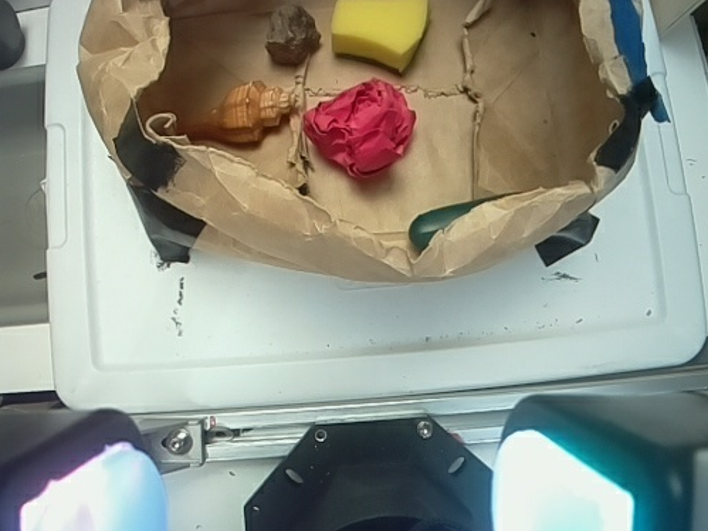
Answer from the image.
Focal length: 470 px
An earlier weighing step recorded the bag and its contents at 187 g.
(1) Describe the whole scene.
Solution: An open brown paper bag with dark tape on it rests on a white plastic surface. Inside it are a crumpled pinkish-red paper ball, a yellow sponge-like block, a brown rock-like lump, an orange-brown spiral shell-like object and a smooth dark green object. Parts of the gripper and a metal rail show along the bottom of the view.
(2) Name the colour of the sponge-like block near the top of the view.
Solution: Yellow
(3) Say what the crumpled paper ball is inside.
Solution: The crumpled paper ball is inside an open brown paper bag.
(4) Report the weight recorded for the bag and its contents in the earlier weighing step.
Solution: The recorded weight was 187 g.
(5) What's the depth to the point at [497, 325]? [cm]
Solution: 29.2
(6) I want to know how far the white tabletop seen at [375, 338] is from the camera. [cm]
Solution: 28.8
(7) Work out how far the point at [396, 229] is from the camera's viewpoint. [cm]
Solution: 29.1
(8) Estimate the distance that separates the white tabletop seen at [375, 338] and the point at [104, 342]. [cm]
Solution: 17.0
